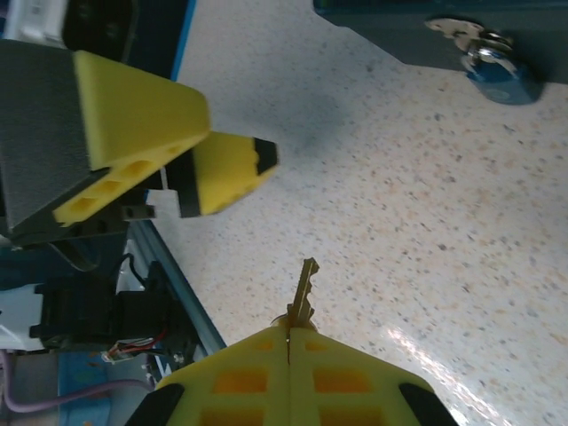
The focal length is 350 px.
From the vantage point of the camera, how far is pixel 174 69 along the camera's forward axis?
655 millimetres

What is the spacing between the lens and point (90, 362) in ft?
2.405

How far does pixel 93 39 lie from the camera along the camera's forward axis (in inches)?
6.49

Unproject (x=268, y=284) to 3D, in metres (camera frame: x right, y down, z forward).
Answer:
(-0.015, 0.060, 0.308)

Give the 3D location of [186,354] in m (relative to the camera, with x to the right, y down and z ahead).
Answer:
(-0.116, 0.162, 0.407)

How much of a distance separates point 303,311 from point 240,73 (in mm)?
374

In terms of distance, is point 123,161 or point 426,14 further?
point 426,14

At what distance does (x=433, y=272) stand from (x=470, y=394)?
0.197 ft

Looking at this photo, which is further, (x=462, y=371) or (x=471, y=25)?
(x=462, y=371)

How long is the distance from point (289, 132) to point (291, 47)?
0.086 m

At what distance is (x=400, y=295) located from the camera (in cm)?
20.3

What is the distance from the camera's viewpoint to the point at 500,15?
4.26 inches

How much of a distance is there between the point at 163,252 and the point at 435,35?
1.571 feet

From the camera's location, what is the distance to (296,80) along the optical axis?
1.029ft

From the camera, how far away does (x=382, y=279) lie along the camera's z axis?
214mm

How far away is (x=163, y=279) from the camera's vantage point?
50.1 cm

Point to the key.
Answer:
(303, 286)

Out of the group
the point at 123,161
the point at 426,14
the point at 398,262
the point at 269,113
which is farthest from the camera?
the point at 269,113
